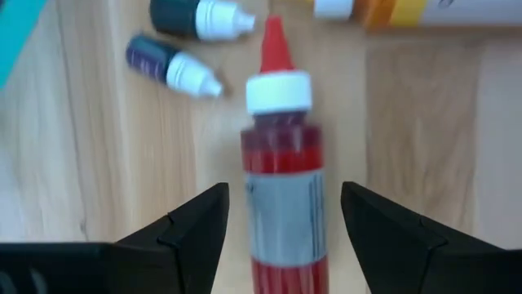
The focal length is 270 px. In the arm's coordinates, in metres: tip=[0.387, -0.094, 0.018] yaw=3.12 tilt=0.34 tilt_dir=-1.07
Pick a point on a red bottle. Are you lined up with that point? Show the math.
Red bottle: at (281, 140)
Where the gripper would land: (287, 195)
Gap right in the picture ≈ -0.001 m
Gap up in the picture ≈ 0.023 m
Picture right, in the arm's axes = (cos(yaw), sin(yaw)) = (cos(3.12), sin(3.12)) = (-1.000, 0.022)
Picture up, in the arm's axes = (-sin(yaw), cos(yaw)) = (-0.022, -1.000)
Move = gap right * picture right + gap up * picture up = -0.001 * (-1.000, 0.022) + 0.023 * (-0.022, -1.000) = (0.000, -0.023) m
Target = tip + move = (0.387, -0.094) + (0.000, -0.023) = (0.387, -0.117) m
Length of the move = sqrt(0.000^2 + (-0.023)^2) = 0.023 m
Lined up (within 0.02 m)? 0.023 >= 0.02, so no
